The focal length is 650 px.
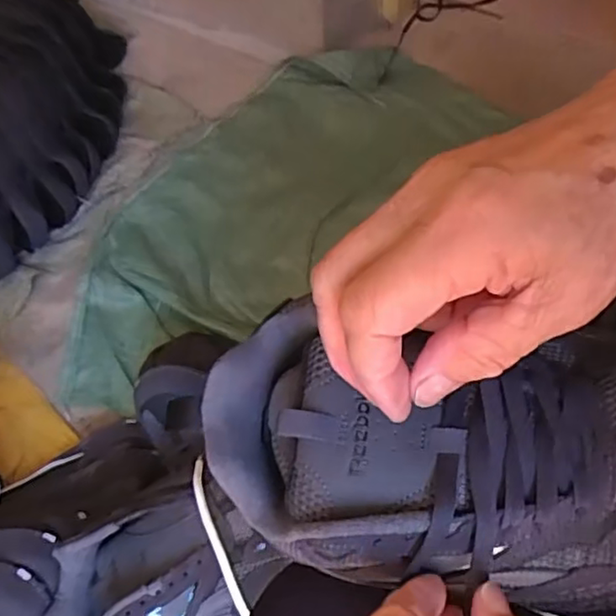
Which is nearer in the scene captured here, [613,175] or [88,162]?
[613,175]

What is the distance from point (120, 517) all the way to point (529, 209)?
1.454 ft

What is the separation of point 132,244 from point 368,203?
33.6cm

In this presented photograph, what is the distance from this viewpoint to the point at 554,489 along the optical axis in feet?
0.787

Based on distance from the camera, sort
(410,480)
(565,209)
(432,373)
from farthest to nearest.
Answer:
(410,480), (432,373), (565,209)

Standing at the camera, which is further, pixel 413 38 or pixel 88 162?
pixel 413 38

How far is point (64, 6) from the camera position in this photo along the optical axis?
1042 millimetres

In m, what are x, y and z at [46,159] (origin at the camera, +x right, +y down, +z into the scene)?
(-0.347, -0.196, 0.944)

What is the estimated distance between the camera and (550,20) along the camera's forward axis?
3.923ft

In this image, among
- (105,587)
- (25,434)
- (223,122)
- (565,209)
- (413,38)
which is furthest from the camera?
(413,38)

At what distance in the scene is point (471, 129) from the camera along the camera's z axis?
105.1 centimetres

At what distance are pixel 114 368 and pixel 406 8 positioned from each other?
80.7cm

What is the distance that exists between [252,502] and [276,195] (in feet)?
2.463

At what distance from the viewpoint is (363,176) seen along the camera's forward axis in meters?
0.987

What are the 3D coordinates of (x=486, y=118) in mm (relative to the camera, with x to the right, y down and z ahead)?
(288, -303, 1060)

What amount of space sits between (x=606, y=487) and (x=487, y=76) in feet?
3.649

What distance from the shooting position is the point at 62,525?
592 millimetres

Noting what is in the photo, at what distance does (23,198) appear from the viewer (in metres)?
0.867

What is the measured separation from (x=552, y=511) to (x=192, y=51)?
1.118 m

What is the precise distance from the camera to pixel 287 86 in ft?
3.664

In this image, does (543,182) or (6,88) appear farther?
(6,88)

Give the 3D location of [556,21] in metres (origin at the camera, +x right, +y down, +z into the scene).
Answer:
(0.451, -0.514, 1.196)

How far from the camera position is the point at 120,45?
112.7cm
